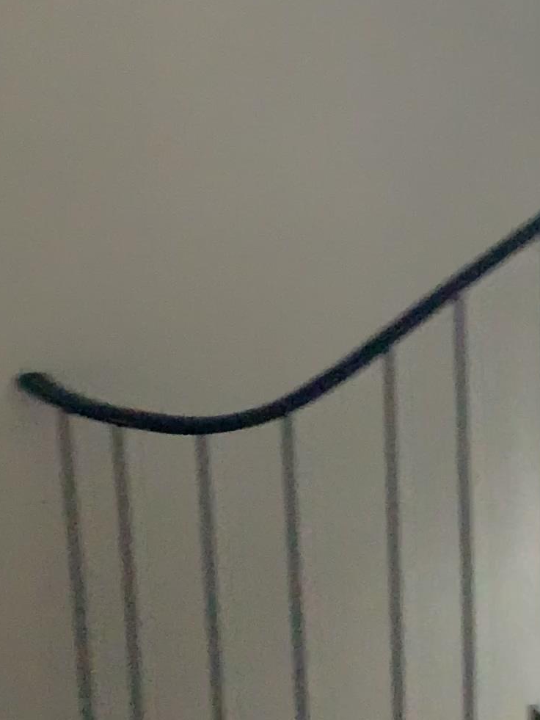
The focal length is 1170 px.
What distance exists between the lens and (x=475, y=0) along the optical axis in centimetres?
217

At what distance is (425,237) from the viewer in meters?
2.27

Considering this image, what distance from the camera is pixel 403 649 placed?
2.47m

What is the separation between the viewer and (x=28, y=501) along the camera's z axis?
7.15 feet

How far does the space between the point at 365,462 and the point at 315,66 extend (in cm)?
78

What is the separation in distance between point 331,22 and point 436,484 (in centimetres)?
94

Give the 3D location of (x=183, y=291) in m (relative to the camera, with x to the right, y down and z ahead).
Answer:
(-0.16, -0.13, 2.16)

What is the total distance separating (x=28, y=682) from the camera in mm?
2264

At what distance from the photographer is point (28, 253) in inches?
81.2

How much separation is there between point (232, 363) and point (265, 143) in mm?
418

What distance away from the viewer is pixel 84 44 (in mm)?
1993

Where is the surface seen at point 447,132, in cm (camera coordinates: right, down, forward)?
(34, -44, 222)

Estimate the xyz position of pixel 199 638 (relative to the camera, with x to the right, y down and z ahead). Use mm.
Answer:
(-137, 541, 2342)

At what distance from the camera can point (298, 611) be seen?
2385 millimetres

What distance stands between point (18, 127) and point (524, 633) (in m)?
1.49

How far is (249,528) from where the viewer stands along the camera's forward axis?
232 cm
